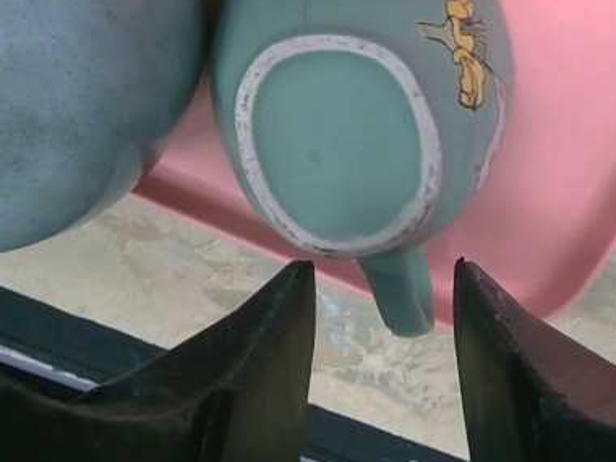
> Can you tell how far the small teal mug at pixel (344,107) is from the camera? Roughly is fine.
Depth: 12 centimetres.
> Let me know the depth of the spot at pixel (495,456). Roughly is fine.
Somewhere near 9 centimetres.
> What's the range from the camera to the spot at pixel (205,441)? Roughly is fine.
6 centimetres, roughly.
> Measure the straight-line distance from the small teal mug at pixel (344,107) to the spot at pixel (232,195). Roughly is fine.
Looks like 9 centimetres.
